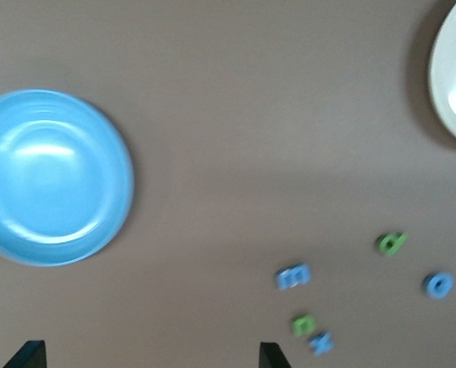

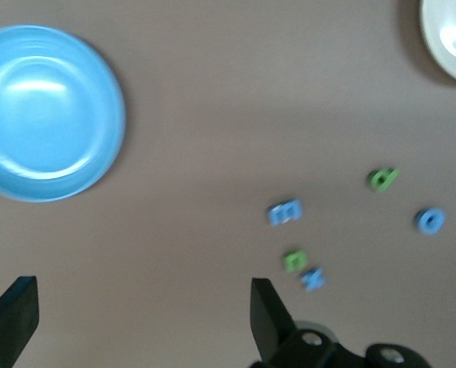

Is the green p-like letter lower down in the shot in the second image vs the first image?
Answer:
no
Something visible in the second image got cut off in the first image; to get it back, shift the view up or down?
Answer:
down
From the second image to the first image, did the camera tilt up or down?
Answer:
up
